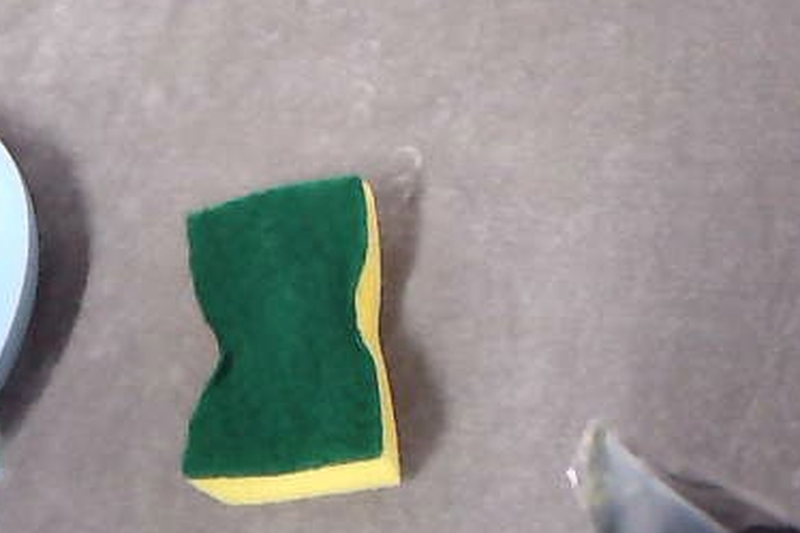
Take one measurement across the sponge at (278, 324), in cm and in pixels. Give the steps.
Actual span ≈ 10.3 cm
Opposite edges: (266, 192), (295, 499)
Span in the image = √((295 - 266)² + (499 - 192)²) = 308 px
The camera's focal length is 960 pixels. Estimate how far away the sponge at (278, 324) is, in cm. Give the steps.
Distance from the camera = focal length · actual span / span in the image = 960 · 10.3 / 308 = 32.1 cm
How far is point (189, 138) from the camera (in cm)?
40.8
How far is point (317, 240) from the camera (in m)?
0.321
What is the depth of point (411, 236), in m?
0.347
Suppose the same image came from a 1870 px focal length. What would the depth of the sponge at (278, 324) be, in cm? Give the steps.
Distance from the camera = focal length · actual span / span in the image = 1870 · 10.3 / 308 = 62.5 cm
